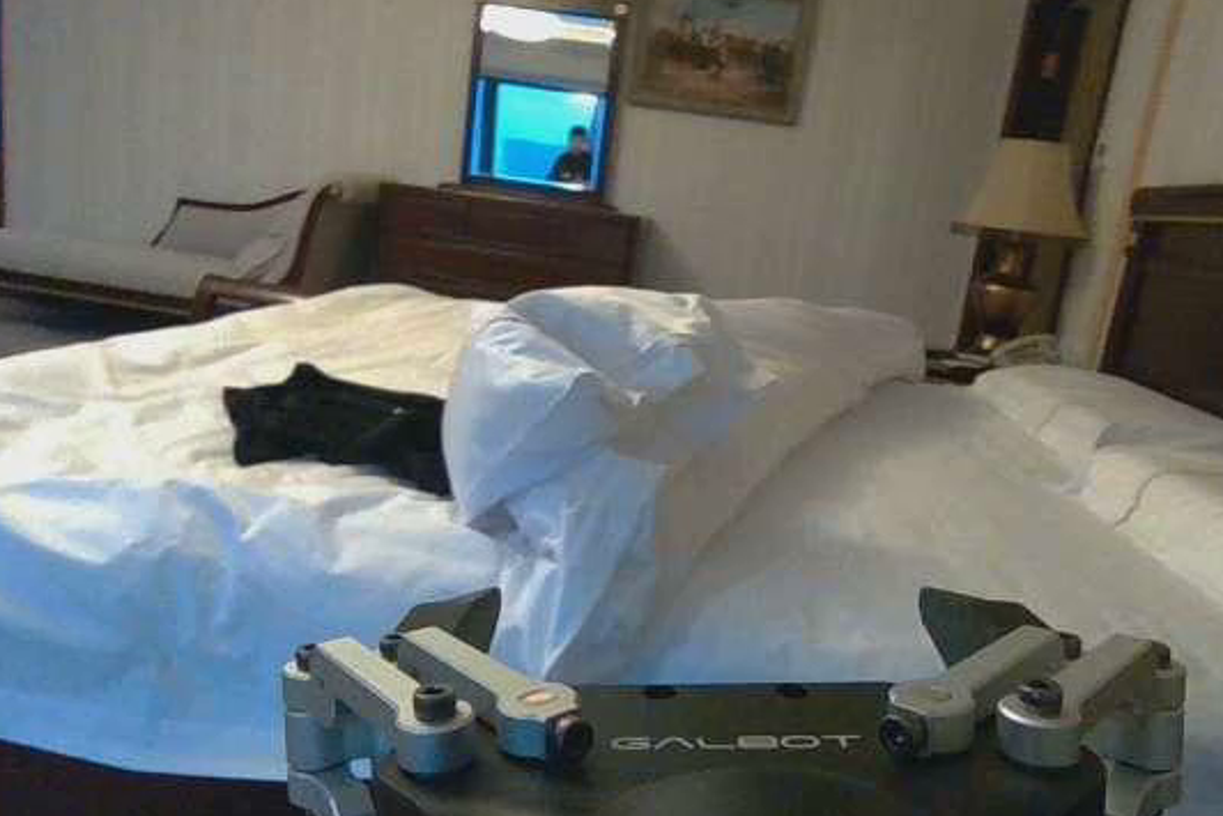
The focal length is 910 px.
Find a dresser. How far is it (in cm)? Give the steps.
Location: (458, 242)
Endpoints: (377, 233), (635, 262)
Size in pixels = √((635 − 377)² + (262 − 233)²) = 260 px
Real size ≈ 112.2 cm
Distance from the camera = focal length × real size / size in pixels = 910 × 112.2 / 260 = 392.7 cm
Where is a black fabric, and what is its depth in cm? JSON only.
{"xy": [320, 419], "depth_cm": 116.9}
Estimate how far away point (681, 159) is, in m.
4.235
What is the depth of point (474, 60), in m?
4.164
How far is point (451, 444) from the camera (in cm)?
96.4
